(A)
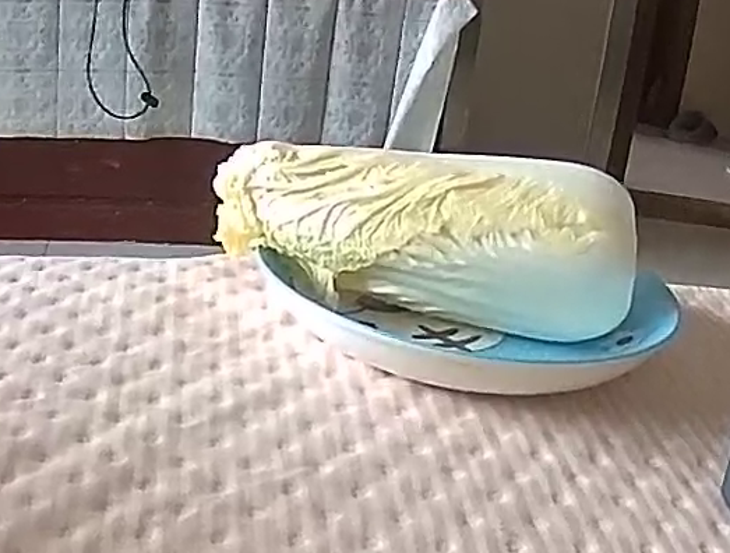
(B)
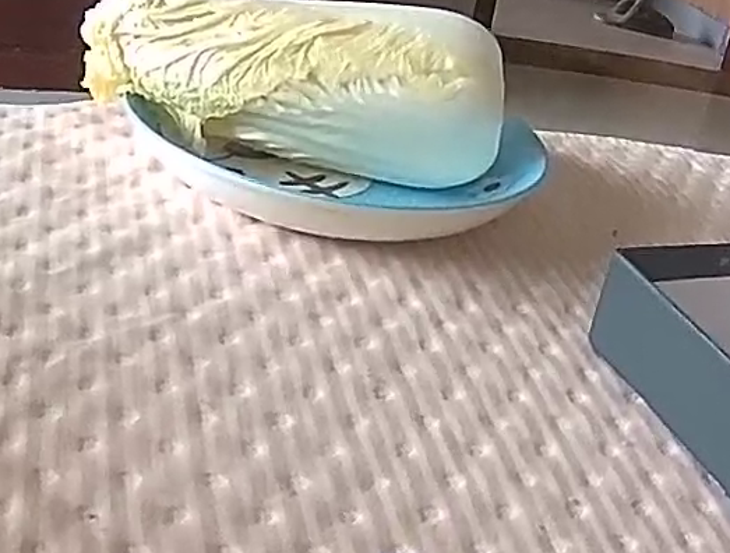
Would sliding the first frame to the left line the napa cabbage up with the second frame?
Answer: yes
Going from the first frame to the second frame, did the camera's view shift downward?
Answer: yes
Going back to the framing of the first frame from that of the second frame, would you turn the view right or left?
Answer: left
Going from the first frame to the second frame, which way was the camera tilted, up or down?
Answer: down
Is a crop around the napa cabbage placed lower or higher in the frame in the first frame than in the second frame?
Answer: lower
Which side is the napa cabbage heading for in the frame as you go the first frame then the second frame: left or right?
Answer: left
